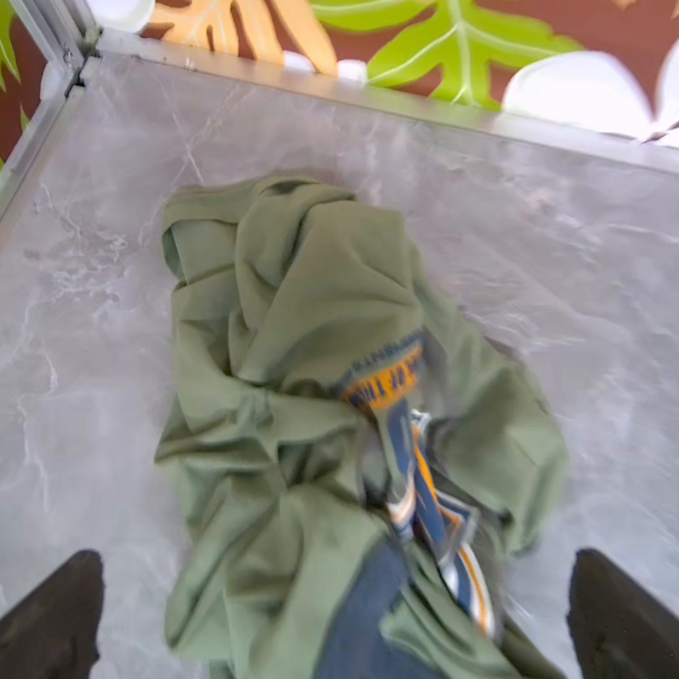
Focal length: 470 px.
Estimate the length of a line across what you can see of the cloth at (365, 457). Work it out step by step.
Physical size ≈ 20.6 cm
Endpoints: (159, 465), (564, 451)
Size in pixels = sqrt((564 - 159)^2 + (465 - 451)^2) = 405 px
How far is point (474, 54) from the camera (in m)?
0.34
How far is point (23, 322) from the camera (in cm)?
29.3
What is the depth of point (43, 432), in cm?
27.1
